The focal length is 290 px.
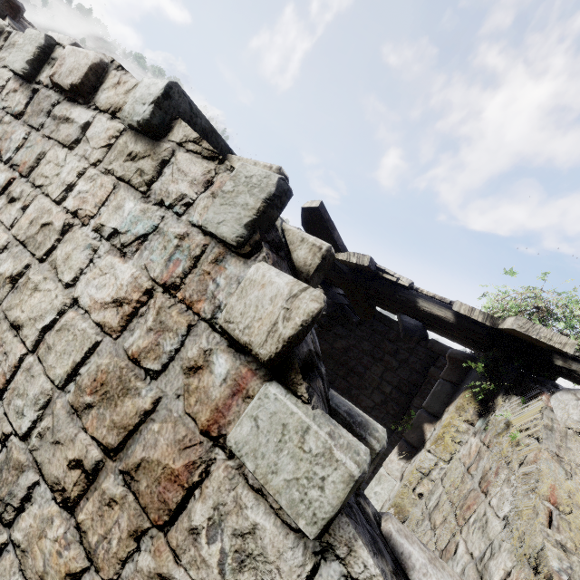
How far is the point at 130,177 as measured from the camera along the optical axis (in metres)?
2.05

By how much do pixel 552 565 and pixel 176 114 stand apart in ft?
13.7

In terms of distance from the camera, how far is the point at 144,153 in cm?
207

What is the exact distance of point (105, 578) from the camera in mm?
1406

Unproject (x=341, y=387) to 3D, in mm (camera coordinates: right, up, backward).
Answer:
(1840, -3501, -10422)

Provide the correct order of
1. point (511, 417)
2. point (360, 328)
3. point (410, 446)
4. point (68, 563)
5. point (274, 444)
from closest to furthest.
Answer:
point (274, 444) < point (68, 563) < point (511, 417) < point (410, 446) < point (360, 328)

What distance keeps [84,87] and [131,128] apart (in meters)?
0.75

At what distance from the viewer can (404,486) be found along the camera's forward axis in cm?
469

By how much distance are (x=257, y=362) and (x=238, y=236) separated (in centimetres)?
67

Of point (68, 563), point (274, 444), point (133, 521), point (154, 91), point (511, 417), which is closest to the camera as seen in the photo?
point (274, 444)

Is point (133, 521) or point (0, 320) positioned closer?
point (133, 521)

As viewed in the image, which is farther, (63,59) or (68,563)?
(63,59)

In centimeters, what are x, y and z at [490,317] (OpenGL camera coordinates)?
(271, -37, -391)

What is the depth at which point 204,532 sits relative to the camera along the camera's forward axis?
1.27m

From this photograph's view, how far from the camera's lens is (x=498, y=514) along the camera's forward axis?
112 inches

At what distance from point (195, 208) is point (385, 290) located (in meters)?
3.72

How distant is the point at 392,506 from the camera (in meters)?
4.69

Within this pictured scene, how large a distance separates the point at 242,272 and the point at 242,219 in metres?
0.29

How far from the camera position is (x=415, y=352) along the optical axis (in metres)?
9.75

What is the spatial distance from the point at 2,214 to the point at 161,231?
1.75 meters

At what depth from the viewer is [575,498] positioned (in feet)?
8.00

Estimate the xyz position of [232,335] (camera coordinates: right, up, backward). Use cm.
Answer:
(-28, -22, -142)

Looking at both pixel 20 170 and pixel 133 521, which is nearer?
pixel 133 521
